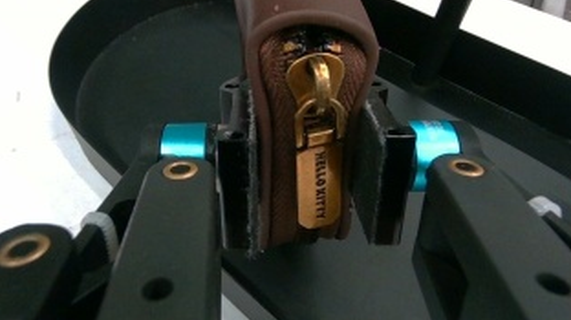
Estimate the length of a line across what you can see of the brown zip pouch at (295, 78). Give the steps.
Physical size: about 2.8 cm
Opposite edges: (250, 81), (373, 73)
Apparent size = sqrt((373 - 250)^2 + (81 - 73)^2) = 123 px
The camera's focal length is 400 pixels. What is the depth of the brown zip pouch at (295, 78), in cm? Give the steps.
Distance from the camera = focal length * physical size / apparent size = 400 * 2.8 / 123 = 9.1 cm
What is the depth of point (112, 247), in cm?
7.0
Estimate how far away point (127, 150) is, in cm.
17.2
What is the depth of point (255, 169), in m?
0.09
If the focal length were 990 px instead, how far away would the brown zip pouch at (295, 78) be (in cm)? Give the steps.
Distance from the camera = focal length * physical size / apparent size = 990 * 2.8 / 123 = 22.5 cm
